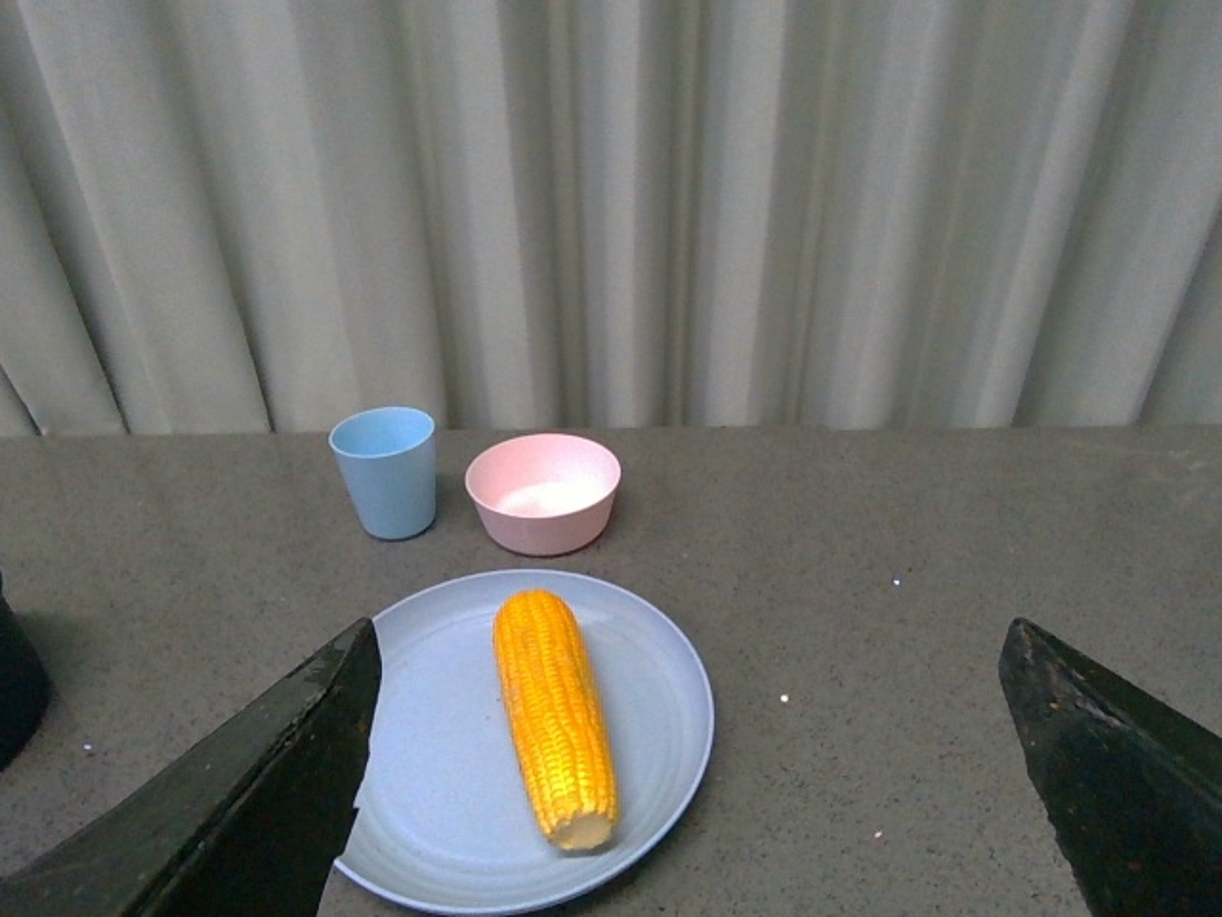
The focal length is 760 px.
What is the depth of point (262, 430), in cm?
75.2
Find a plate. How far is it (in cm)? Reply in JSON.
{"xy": [650, 747], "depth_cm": 40.4}
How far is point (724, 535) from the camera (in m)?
0.586
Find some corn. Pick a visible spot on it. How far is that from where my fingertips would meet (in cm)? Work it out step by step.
Where the fingertips would meet: pixel (671, 638), depth ≈ 10.0 cm
Corn: pixel (556, 717), depth ≈ 37.6 cm
Forward = object depth − fingertip depth = 37.6 − 10.0 = 27.6 cm
Right of the fingertips ≈ -3.5 cm
Down from the fingertips ≈ 10.1 cm
Straight-line distance = √(forward² + right² + down²) = √(27.6² + (-3.5)² + 10.1²) = 29.6 cm
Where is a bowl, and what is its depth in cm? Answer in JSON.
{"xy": [545, 490], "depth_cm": 63.6}
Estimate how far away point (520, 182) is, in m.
0.639
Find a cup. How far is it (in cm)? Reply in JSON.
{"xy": [386, 472], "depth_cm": 55.0}
